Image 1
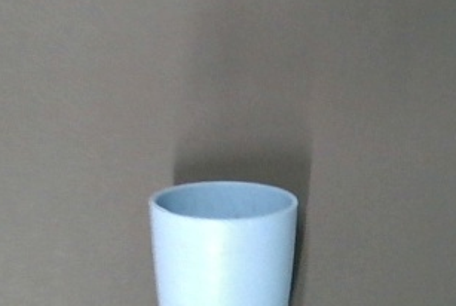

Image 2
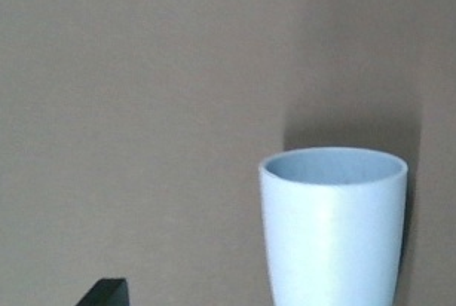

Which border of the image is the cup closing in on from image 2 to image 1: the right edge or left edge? left edge
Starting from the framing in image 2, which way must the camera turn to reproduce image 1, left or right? right
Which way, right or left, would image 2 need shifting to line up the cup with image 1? left
